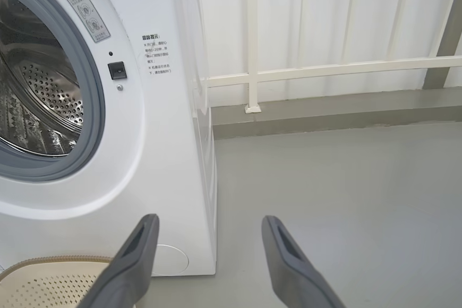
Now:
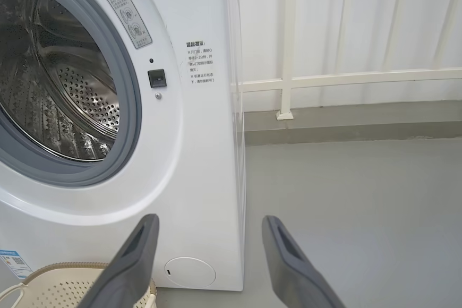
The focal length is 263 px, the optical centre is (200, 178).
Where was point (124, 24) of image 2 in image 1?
[82, 19]
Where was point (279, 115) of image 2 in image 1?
[247, 109]
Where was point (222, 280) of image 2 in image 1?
[194, 265]
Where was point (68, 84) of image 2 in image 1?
[33, 81]
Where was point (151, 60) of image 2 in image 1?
[110, 53]
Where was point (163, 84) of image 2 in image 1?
[123, 76]
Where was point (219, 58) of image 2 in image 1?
[173, 50]
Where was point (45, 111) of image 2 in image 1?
[10, 109]
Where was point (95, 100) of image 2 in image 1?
[61, 97]
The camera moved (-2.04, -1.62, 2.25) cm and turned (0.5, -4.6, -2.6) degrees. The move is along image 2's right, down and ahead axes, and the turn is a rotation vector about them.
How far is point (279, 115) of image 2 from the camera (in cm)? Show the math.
In image 1: (247, 109)
Lens distortion: small
Without the rotation = (247, 109) rotated by (-0.5, 4.6, 2.6) degrees = (272, 113)
Disparity in x = 272 - 279 = -7 px, too small to triangulate
Depth: about 108.5 cm
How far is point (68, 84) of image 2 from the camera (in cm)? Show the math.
In image 1: (33, 81)
Lens distortion: small
Without the rotation = (33, 81) rotated by (-0.5, 4.6, 2.6) degrees = (66, 81)
Disparity in y = 81 - 84 = -3 px, too small to triangulate
Depth: about 59.5 cm
